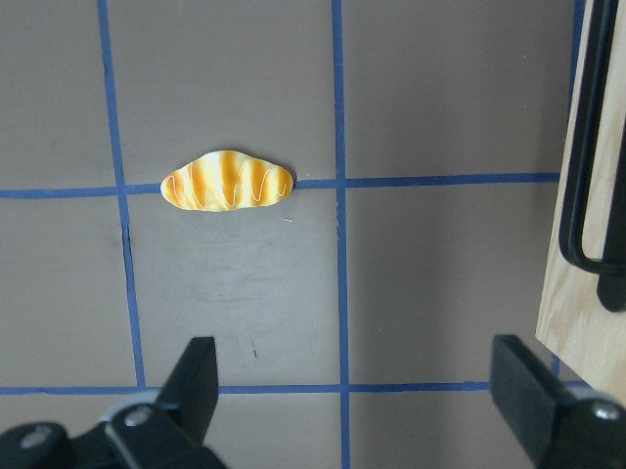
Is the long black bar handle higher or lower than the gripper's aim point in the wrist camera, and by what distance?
1.2 in up in the wrist view.
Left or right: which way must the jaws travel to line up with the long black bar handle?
Right for the long black bar handle.
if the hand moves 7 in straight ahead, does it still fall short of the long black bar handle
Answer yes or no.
no
